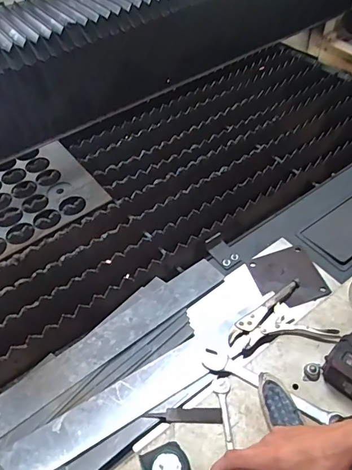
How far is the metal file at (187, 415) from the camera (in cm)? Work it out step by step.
Opposite edges: (143, 415), (222, 415)
True span ≈ 14.6 cm
Span in the image = 222 − 143 = 79 px
Focal length ≈ 400 px
Depth = focal length × true span ÷ span in the image = 400 × 14.6 ÷ 79 = 73.9 cm
